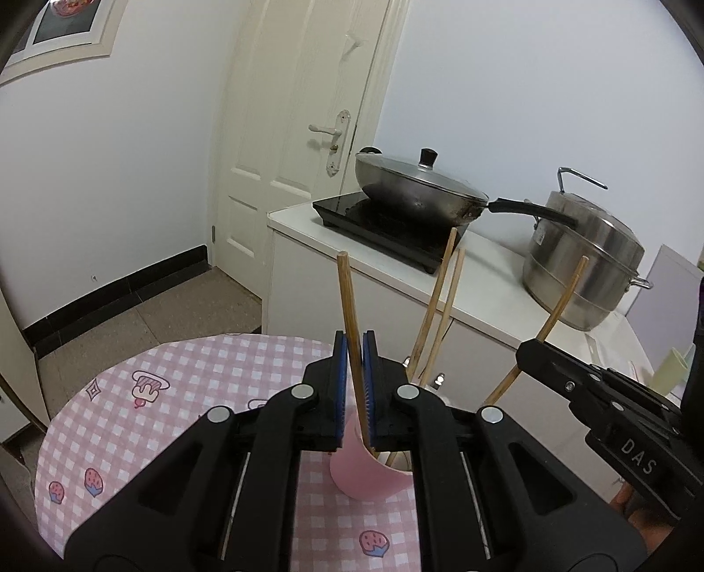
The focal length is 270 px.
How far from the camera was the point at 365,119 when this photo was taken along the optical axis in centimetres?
81.9

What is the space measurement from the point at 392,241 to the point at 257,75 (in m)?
1.116

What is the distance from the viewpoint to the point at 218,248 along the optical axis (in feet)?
4.986

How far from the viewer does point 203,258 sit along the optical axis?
5.191 feet

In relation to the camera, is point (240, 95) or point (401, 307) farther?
point (240, 95)

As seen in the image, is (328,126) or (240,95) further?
(240,95)

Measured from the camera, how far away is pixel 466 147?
27.89 inches

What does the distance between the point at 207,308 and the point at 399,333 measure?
1180 mm

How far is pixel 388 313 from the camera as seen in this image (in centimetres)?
45.2

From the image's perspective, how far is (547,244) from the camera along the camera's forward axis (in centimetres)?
45.2

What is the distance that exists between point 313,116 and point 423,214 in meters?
0.698

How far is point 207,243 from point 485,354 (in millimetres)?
1662

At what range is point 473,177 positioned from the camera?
733 mm

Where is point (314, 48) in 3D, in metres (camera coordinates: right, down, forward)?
(-0.158, -0.876, 0.796)

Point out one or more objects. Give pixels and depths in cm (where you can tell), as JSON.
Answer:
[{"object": "white counter", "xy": [485, 303], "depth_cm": 42.3}, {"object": "white door", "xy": [298, 131], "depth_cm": 97.4}, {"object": "pink cup", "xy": [365, 477], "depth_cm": 15.5}, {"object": "table", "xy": [198, 373], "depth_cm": 26.3}, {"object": "big steel pot", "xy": [585, 264]}]

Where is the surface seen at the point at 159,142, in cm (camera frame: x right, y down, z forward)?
(-98.1, -64.7, 99.9)

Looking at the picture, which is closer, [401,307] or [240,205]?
[401,307]

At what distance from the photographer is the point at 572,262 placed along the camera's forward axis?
0.404 m
